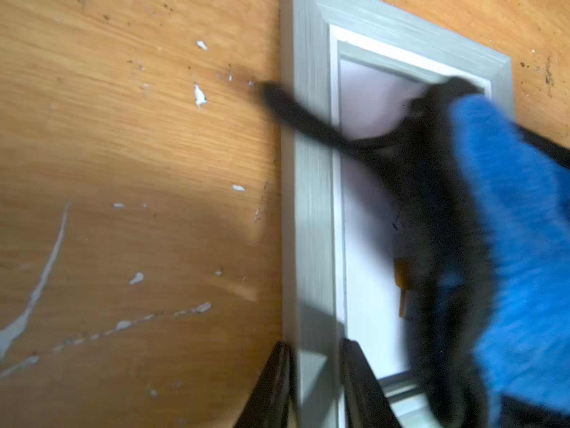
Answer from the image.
| camera depth of the bunched blue cloth at (535, 260) | 8.3 cm |
| d(point (565, 336), point (64, 102)) | 20.5 cm |
| distance camera to point (84, 161) | 9.1 cm |
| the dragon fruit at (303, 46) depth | no dragon fruit in this image |
